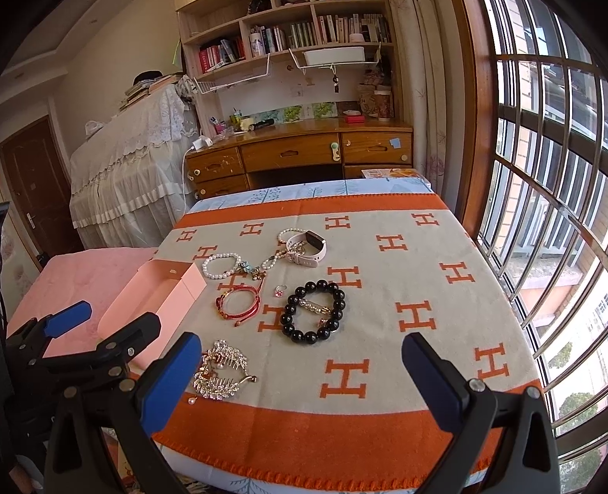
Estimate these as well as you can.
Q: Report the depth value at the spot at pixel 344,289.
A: around 31.5 centimetres
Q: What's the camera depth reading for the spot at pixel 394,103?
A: around 106.5 centimetres
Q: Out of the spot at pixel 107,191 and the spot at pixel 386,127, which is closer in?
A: the spot at pixel 386,127
